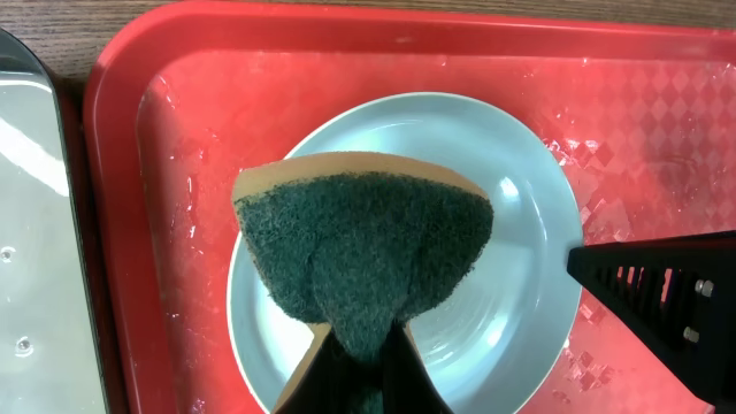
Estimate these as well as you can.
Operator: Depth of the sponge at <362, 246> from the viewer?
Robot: 78 mm
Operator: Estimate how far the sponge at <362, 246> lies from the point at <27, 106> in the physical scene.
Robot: 153 mm
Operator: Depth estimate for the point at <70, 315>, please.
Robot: 156 mm
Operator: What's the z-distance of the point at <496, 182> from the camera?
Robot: 202 mm
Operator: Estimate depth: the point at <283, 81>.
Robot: 169 mm
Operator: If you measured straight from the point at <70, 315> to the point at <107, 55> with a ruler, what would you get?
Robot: 108 mm
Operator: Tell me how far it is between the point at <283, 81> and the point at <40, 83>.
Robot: 92 mm
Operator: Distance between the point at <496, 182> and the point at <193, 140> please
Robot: 151 mm
